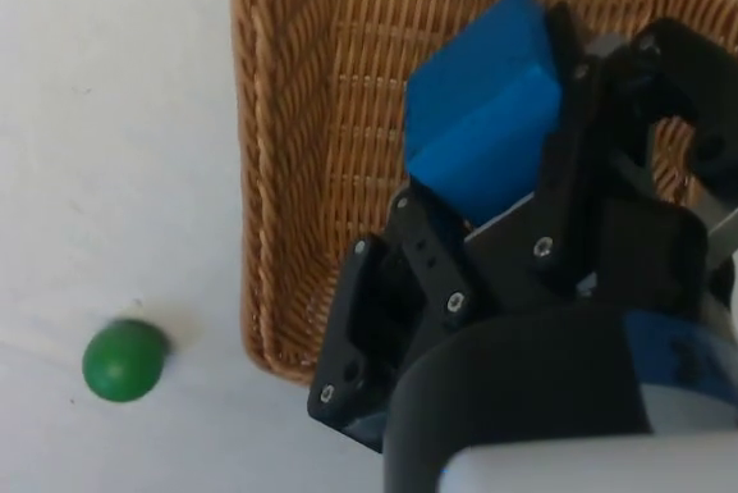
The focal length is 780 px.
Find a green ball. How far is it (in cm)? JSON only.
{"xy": [123, 357], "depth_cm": 42.8}
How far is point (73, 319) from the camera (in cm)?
45.4
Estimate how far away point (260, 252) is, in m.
0.327
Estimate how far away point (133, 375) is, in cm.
43.1
